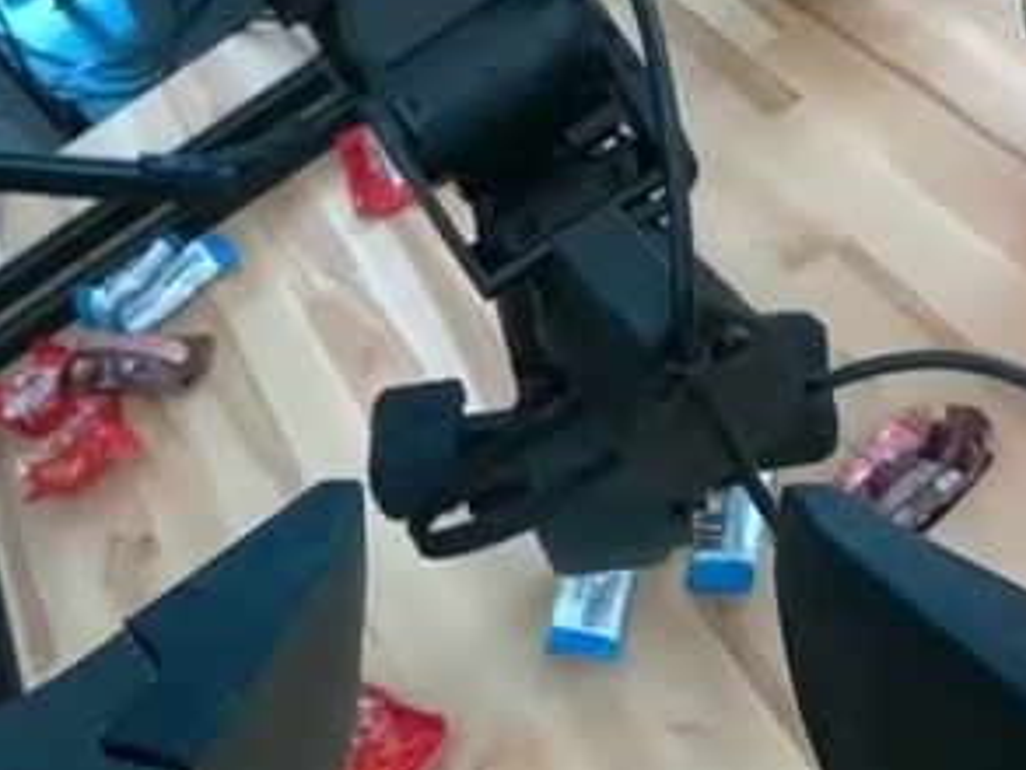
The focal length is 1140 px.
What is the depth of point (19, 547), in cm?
66.8
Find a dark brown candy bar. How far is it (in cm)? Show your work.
Position in the image: (127, 362)
Edges: (68, 364), (208, 364)
Size in pixels = 208 - 68 = 140 px
Actual size: about 9.1 cm
Distance from the camera = focal length * actual size / size in pixels = 1140 * 9.1 / 140 = 74.1 cm
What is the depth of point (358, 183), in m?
0.735
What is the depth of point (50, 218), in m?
0.840
